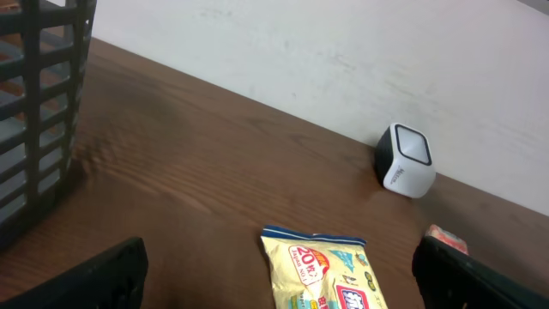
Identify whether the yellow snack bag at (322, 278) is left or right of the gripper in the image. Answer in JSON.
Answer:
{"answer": "right"}
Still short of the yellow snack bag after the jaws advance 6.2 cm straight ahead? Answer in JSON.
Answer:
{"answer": true}
